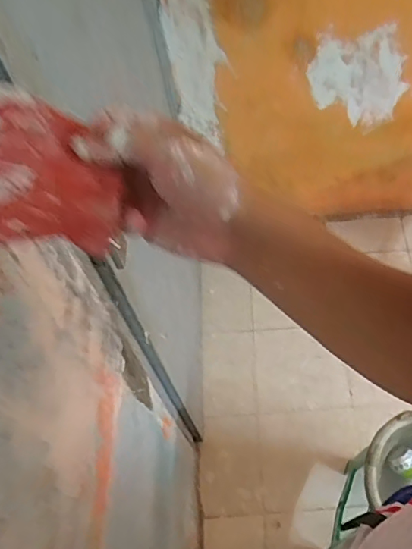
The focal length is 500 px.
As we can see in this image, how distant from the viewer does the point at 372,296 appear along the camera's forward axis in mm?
360

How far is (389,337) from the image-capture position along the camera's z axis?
36.3 centimetres

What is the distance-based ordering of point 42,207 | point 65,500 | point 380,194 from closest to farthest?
point 42,207, point 65,500, point 380,194

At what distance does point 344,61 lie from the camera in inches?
56.12

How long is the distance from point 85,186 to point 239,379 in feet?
4.348

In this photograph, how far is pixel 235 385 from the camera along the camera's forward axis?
1.562 m

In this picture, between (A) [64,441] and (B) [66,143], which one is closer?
(B) [66,143]

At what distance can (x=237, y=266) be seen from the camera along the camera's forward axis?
36.2cm

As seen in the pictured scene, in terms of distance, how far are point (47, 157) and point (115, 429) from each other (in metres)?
0.503

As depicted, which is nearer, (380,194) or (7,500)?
(7,500)

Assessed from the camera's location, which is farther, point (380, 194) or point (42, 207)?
point (380, 194)

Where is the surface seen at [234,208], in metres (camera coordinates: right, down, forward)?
(0.021, -0.041, 0.334)

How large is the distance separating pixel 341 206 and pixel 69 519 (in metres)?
1.602

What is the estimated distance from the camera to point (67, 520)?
0.550 meters

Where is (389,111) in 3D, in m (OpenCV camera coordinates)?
(0.582, -0.501, 1.552)

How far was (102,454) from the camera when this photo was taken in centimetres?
67.5

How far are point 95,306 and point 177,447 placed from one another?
634 mm

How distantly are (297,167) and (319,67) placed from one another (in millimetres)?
381

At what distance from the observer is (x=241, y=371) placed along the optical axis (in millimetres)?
1591

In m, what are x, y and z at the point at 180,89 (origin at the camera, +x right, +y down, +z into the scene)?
(-0.058, -0.522, 1.540)

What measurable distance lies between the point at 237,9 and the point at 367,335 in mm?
1193

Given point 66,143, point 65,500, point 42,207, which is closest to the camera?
point 42,207

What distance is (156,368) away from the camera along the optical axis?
1.035 metres
